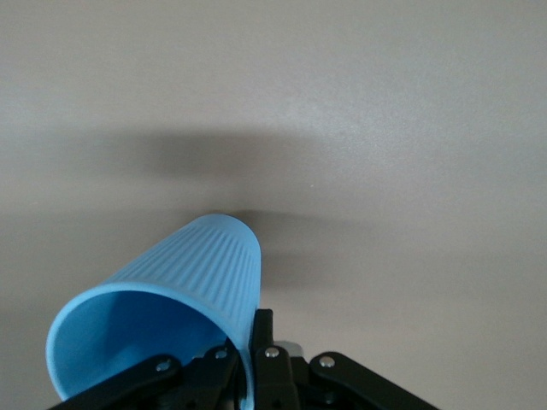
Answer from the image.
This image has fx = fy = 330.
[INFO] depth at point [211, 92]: 22.3 cm.
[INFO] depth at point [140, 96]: 22.4 cm.
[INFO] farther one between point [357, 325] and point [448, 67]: Point [357, 325].
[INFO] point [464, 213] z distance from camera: 24.1 cm.
